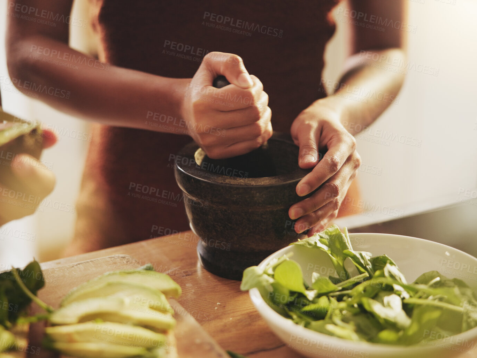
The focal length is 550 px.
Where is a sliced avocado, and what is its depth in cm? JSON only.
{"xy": [113, 313], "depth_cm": 46.4}
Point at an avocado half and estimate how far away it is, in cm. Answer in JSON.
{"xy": [4, 151], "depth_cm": 53.3}
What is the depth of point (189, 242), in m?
0.727
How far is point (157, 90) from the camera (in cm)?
74.3
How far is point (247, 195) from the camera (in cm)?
57.5
